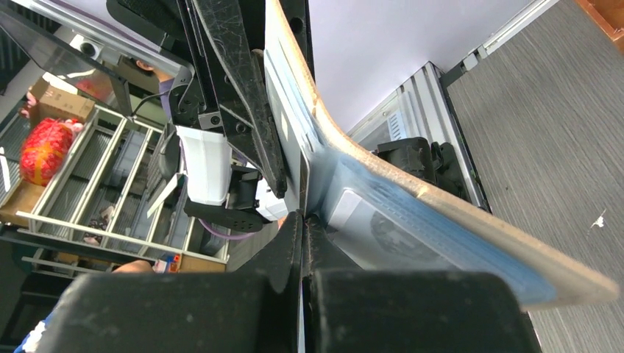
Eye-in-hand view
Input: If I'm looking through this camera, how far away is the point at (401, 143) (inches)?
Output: 16.8in.
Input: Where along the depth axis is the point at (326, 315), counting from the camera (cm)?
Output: 3.2cm.
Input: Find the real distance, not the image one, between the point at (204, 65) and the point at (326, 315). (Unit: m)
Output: 0.194m.
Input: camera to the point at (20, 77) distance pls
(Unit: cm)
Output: 355.1cm.
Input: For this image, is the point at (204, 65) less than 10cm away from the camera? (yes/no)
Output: No.
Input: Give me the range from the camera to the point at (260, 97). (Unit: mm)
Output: 155mm.
